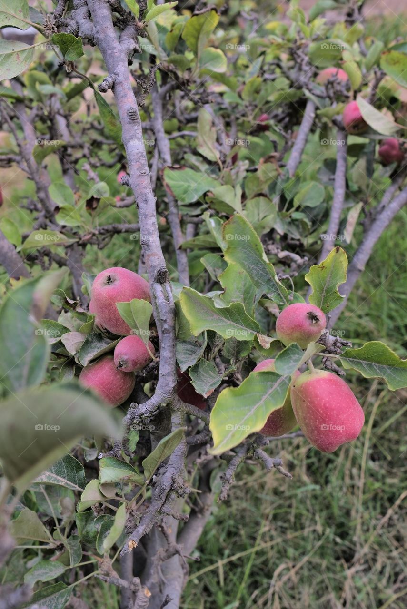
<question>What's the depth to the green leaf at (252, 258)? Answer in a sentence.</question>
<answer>The range from the camera to the green leaf at (252, 258) is 21.8in.</answer>
